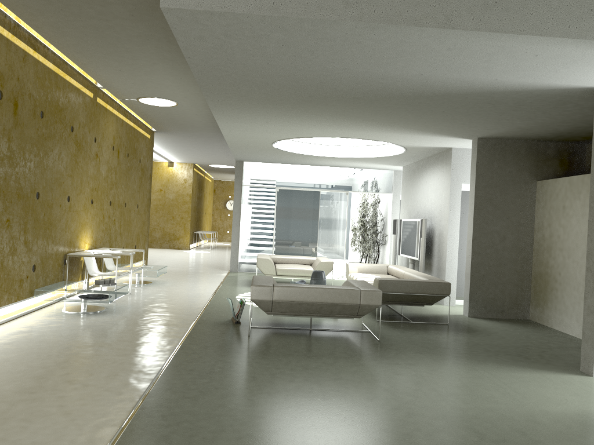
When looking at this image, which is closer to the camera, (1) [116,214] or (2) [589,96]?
(2) [589,96]

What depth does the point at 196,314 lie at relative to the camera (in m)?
6.78

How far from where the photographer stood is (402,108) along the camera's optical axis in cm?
608

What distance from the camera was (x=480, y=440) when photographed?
3.19 meters

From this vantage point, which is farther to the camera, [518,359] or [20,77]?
[20,77]

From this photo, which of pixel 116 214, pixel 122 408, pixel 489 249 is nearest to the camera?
pixel 122 408

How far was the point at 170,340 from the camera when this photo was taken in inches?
209

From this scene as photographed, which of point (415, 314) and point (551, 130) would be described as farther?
point (415, 314)

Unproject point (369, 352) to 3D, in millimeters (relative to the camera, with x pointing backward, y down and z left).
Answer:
(-5280, 1331, -747)

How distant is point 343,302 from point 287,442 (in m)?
2.81

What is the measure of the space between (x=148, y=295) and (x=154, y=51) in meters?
3.82

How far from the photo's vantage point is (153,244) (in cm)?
1941

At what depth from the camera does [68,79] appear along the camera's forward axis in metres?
7.10

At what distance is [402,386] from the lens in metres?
4.19

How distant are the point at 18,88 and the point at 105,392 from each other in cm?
380

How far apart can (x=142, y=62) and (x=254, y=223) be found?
243 inches

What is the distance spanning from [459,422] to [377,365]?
1.35 m

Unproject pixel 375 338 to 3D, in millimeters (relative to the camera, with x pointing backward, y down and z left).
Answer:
(-5917, 1338, -904)

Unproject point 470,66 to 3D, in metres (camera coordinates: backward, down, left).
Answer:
(-4.40, -1.33, -1.49)

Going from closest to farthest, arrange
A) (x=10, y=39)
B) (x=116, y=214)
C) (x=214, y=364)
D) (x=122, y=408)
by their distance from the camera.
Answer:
(x=122, y=408) < (x=214, y=364) < (x=10, y=39) < (x=116, y=214)

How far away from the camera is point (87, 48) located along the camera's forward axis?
637 centimetres

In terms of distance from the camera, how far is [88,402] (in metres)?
3.47

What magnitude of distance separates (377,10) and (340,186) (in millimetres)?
9118
